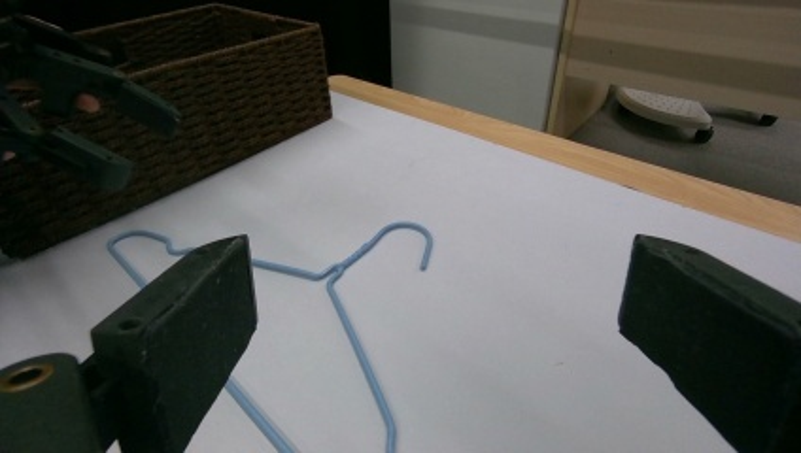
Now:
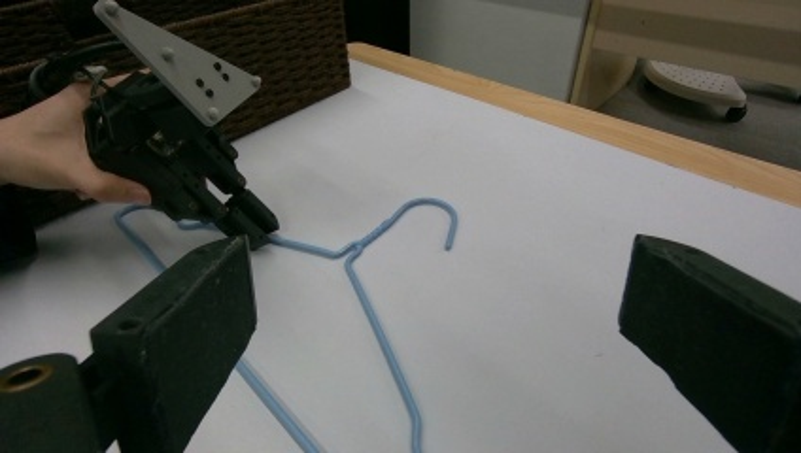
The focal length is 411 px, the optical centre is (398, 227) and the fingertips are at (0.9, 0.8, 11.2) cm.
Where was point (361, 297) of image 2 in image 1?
[341, 315]
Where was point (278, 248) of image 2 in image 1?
[262, 270]
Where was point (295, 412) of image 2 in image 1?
[277, 423]
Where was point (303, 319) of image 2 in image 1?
[286, 337]
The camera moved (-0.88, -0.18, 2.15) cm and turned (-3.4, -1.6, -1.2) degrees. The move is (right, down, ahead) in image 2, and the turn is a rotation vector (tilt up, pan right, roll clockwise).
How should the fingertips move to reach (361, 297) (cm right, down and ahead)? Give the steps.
Match in image 1: (341, 315)
Lens distortion: small
Corrected for the turn = (341, 315) rotated by (3.4, 1.6, 1.2) degrees = (352, 288)
Parallax in x = 352 - 361 = -9 px, too small to triangulate
Depth ≈ 27.3 cm
Right of the camera = (x - centre x) × depth / focal length = (361 - 398) × 27.3 / 411 = -2.5 cm
Down from the camera = (y - centre y) × depth / focal length = (297 - 227) × 27.3 / 411 = 4.6 cm
From the fingertips = (right, down, depth) - fingertips = (-2.5, 4.6, 27.3) - (0.9, 0.8, 11.2) = (-3.4, 3.8, 16.1) cm
If I closed now, would that point be between the fingertips? no
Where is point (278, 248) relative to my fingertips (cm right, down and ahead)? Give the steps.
Match in image 1: (262, 270)
Lens distortion: small
Corrected for the turn = (262, 270) rotated by (3.4, 1.6, 1.2) degrees = (275, 243)
Parallax in y = 243 - 248 = -5 px, too small to triangulate
Depth ≈ 31.4 cm
Right of the camera = (x - centre x) × depth / focal length = (278 - 398) × 31.4 / 411 = -9.2 cm
Down from the camera = (y - centre y) × depth / focal length = (248 - 227) × 31.4 / 411 = 1.6 cm
From the fingertips = (right, down, depth) - fingertips = (-9.2, 1.6, 31.4) - (0.9, 0.8, 11.2) = (-10.1, 0.8, 20.2) cm
If I closed now, would that point be between the fingertips? no
